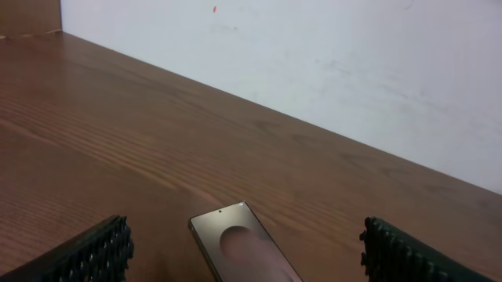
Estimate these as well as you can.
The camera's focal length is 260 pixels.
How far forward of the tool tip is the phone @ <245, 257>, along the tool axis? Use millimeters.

110 mm

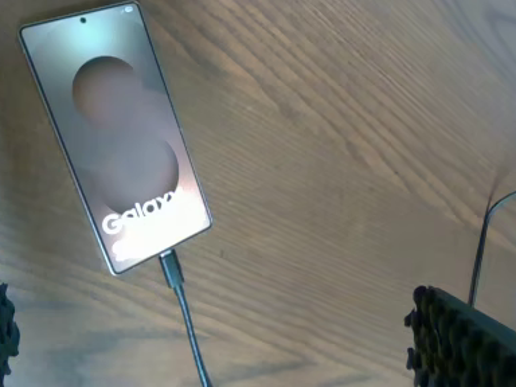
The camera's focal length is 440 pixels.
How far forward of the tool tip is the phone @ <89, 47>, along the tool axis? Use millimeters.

197 mm

